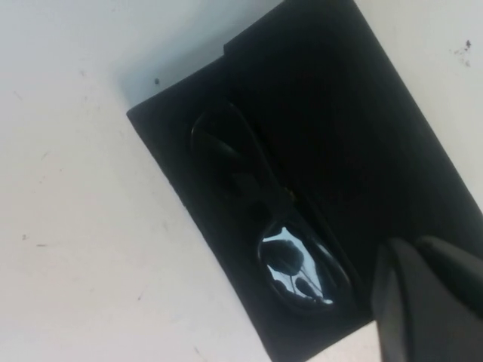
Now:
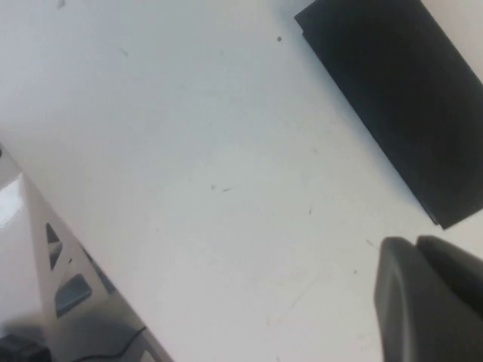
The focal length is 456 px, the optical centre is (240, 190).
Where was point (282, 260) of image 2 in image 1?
[94, 341]
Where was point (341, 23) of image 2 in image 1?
[229, 89]
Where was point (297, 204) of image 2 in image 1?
[130, 276]
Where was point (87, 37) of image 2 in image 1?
out of view
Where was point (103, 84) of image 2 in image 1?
out of view
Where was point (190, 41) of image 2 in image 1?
[47, 43]
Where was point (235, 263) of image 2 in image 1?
[32, 332]
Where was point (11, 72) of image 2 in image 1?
out of view
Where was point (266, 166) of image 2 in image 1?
[103, 222]
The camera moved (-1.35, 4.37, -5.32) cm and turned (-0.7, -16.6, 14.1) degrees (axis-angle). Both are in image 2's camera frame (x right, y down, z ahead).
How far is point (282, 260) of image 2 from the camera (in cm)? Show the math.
In image 1: (94, 341)
Lens distortion: small
With the camera's turn undone = (94, 341) rotated by (0.7, 16.6, -14.1) degrees = (268, 343)
Shift in y = 343 - 260 = 83 px
Pixels from centre = 343 - 190 = 153 px
Depth = (focal length * move down - pixels from centre * move ahead) / shift = (456 * 4.37 - 153 * (-5.32)) / 83 = (1992.72 - (-813.96)) / 83 = 2806.68 / 83 = 33.8 cm
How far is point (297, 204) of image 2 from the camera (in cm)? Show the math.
In image 1: (130, 276)
Lens distortion: small
With the camera's turn undone = (130, 276) rotated by (0.7, 16.6, -14.1) degrees = (286, 276)
Shift in y = 276 - 204 = 72 px
Pixels from centre = 276 - 190 = 86 px
Depth = (focal length * move down - pixels from centre * move ahead) / shift = (456 * 4.37 - 86 * (-5.32)) / 72 = (1992.72 - (-457.52)) / 72 = 2450.24 / 72 = 34.0 cm
